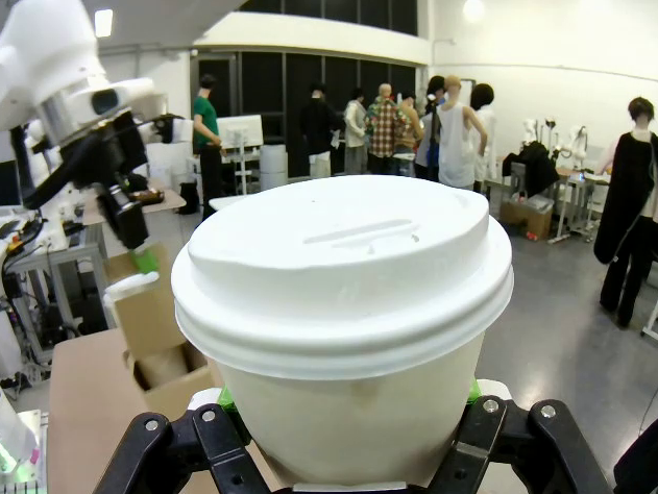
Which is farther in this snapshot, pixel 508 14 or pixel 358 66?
pixel 358 66

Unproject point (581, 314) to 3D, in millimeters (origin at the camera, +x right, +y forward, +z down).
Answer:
(1971, 2473, 513)

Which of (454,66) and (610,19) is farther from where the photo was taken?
(454,66)

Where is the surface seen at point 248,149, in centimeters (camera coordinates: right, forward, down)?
(-119.4, 545.5, -145.6)

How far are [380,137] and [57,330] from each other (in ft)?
12.541

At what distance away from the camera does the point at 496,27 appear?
5.645 m

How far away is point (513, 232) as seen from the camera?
423.9 cm

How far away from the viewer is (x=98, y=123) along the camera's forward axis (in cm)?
31.0

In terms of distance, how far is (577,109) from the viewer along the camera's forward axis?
4872mm

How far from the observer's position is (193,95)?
226.50 inches

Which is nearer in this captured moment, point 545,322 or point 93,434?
point 93,434

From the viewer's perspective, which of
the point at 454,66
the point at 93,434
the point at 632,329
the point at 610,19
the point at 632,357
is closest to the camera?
the point at 93,434

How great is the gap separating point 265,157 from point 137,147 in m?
4.607

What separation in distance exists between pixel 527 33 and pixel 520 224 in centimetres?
370.6

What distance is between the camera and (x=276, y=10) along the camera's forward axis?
5680mm

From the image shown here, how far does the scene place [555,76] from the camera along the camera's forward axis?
5037 millimetres

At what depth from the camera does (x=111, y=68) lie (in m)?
4.880

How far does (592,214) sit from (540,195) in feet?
3.410

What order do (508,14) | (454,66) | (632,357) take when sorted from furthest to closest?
(454,66), (508,14), (632,357)

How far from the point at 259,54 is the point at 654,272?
6627 millimetres

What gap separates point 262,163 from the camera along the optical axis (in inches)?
191.23

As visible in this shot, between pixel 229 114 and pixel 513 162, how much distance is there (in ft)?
14.822

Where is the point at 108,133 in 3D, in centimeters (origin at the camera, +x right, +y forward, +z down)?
(-22.0, 32.5, -11.5)
